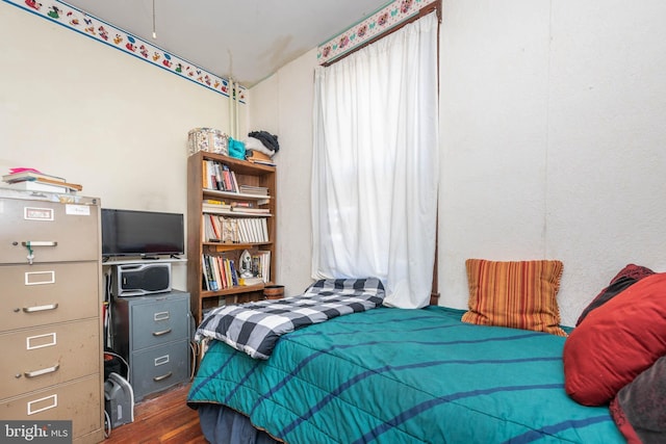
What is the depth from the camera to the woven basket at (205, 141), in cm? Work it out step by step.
Edge pixels: (187, 141), (228, 141)
Physical size parallel to the image plane: about 33.7 cm
Size in pixels = 228 - 187 = 41 px
Focal length: about 300 px
Depth = focal length * physical size / size in pixels = 300 * 33.7 / 41 = 246.6 cm
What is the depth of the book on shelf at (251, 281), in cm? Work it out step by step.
Edge pixels: (239, 281), (263, 281)
Physical size parallel to the image plane: about 21.8 cm
Size in pixels = 263 - 239 = 24 px
Depth = focal length * physical size / size in pixels = 300 * 21.8 / 24 = 272.5 cm
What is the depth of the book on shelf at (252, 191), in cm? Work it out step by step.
Edge pixels: (239, 188), (268, 191)
Physical size parallel to the image plane: about 27.7 cm
Size in pixels = sqrt((268 - 239)^2 + (191 - 188)^2) = 29 px
Depth = focal length * physical size / size in pixels = 300 * 27.7 / 29 = 286.6 cm
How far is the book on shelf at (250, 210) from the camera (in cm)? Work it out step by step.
Edge pixels: (230, 210), (270, 212)
Physical size parallel to the image plane: about 36.2 cm
Size in pixels = sqrt((270 - 230)^2 + (212 - 210)^2) = 40 px
Depth = focal length * physical size / size in pixels = 300 * 36.2 / 40 = 271.5 cm
